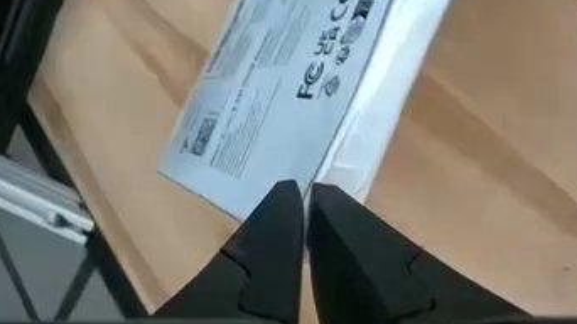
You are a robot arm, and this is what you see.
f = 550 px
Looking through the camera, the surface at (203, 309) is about 2.4 in away.
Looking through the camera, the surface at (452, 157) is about 7.2 in away.
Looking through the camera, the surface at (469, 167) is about 7.0 in away.
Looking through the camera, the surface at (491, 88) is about 6.8 in away.
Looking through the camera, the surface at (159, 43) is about 10.7 in away.
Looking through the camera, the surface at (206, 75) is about 7.5 in away.
